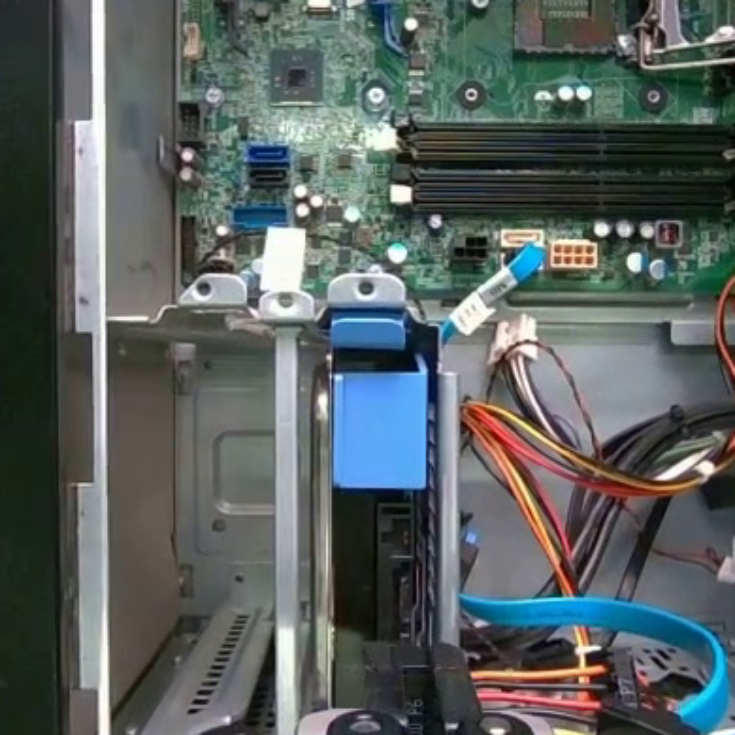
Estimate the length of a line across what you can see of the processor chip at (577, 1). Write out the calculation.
Physical span ≈ 4.1 cm
Edges: (515, 1), (615, 1)
Span in the image = 615 - 515 = 100 px
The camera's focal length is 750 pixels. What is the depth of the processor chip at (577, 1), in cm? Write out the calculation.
Depth = focal length × physical span / span in the image = 750 × 4.1 / 100 = 30.7 cm
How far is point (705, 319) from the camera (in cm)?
31.2
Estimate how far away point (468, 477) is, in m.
0.323
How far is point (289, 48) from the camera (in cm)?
30.3
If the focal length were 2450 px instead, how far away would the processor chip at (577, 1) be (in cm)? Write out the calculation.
Depth = focal length × physical span / span in the image = 2450 × 4.1 / 100 = 100.5 cm
